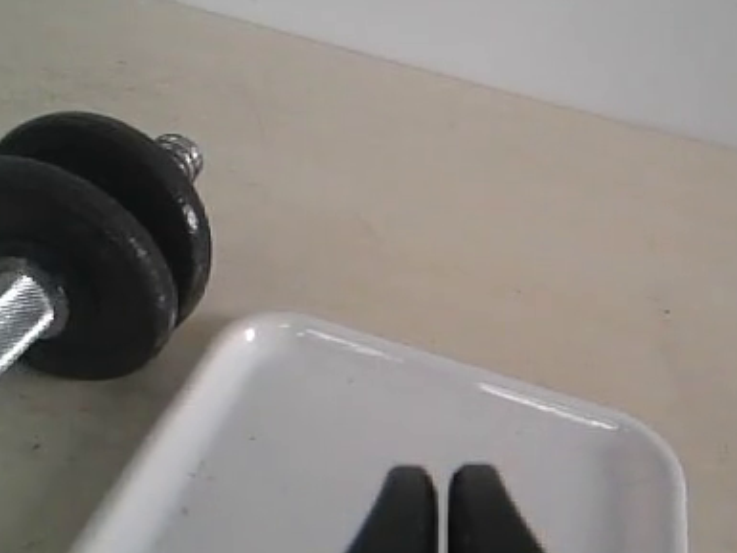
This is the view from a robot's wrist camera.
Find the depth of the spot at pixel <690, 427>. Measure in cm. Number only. 40.6
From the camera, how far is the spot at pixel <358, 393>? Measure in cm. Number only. 38.9
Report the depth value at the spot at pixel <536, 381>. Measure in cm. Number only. 41.4
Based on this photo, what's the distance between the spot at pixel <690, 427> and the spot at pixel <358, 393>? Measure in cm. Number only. 14.7
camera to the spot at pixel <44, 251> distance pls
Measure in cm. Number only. 32.6
